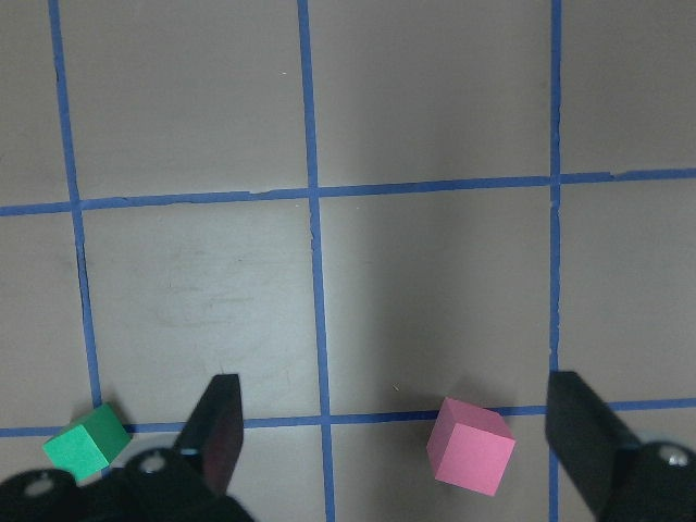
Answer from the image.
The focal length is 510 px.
the pink cube forward separation from the jaw tips along the approach axis = 28 centimetres
the pink cube vertical misalignment, end effector frame = 19 centimetres down
left/right shift for the pink cube = 9 centimetres right
